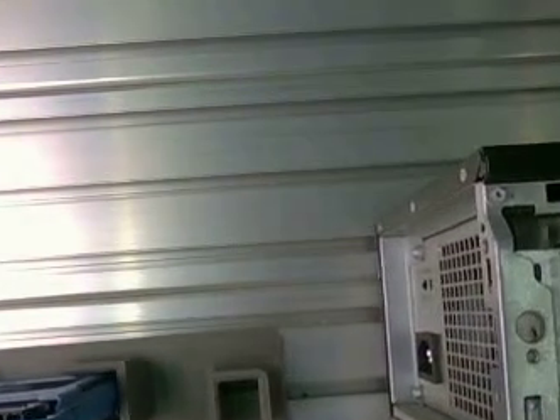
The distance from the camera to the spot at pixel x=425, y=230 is 32.2cm.
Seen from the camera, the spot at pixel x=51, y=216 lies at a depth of 37.2cm.
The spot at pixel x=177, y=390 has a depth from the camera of 35.5cm.
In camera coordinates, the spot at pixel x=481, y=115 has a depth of 39.2cm.
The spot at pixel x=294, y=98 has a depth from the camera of 38.9cm.
